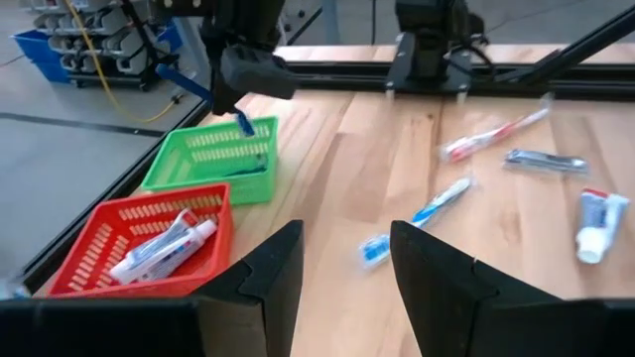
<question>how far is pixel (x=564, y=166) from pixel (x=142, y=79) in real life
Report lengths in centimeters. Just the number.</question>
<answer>303.1</answer>
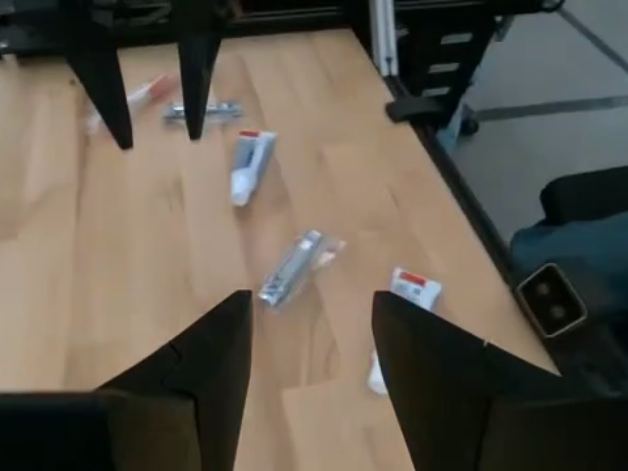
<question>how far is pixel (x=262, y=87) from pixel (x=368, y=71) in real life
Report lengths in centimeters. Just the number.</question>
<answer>13.0</answer>
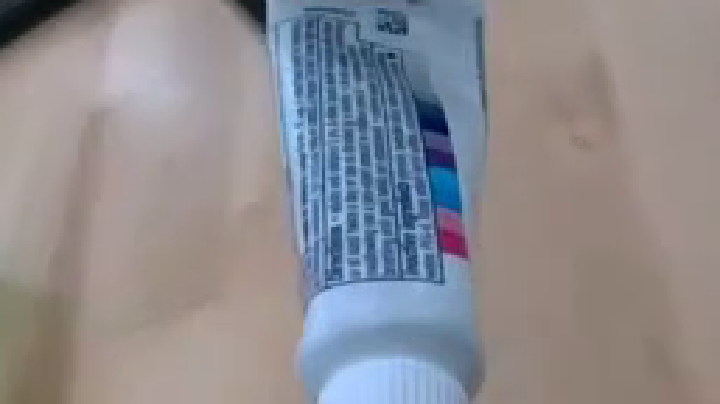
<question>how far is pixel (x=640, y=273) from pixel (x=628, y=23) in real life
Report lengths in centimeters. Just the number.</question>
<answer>9.3</answer>
